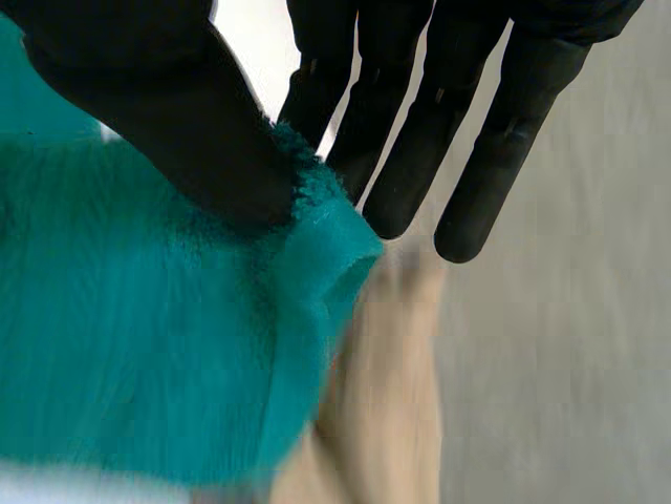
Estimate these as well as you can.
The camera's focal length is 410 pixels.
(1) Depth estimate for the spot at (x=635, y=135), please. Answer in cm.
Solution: 48.4cm
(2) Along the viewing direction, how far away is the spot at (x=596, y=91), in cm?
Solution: 49.1cm
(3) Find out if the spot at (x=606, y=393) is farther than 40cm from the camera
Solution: yes
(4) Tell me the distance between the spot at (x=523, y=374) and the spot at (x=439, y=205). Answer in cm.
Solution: 26.8cm
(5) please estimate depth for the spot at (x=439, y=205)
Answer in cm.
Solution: 58.3cm
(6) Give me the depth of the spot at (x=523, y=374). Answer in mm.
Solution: 584mm
